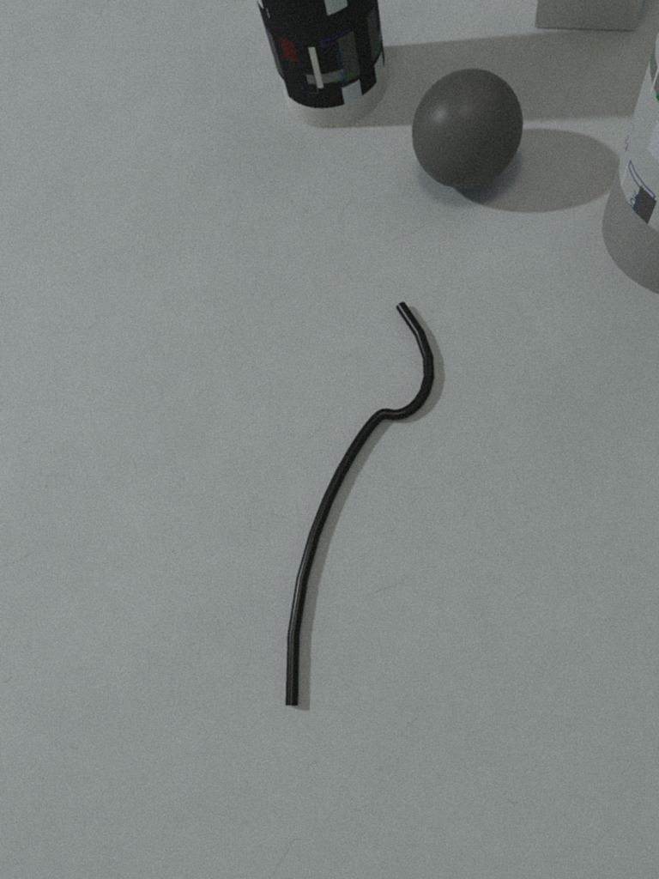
Operator: Quick one: pixel 530,98 or pixel 636,200, which is farther out from the camera?
Robot: Pixel 530,98 is further away.
Operator: Distance of the ball at pixel 467,128 from the lens? (in mm) A rough figure will do.
Robot: I'd estimate 322 mm.
Operator: In terms of depth, which comes first from the camera: pixel 352,46 or pixel 470,857?
Robot: That would be pixel 470,857.
Operator: depth of pixel 147,523
(in mm) A rough figure will do.
Robot: Looks like 333 mm.
Operator: Tell me the distance from the camera to pixel 135,500. (in mm) A rough figure will do.
Robot: It's roughly 338 mm from the lens.
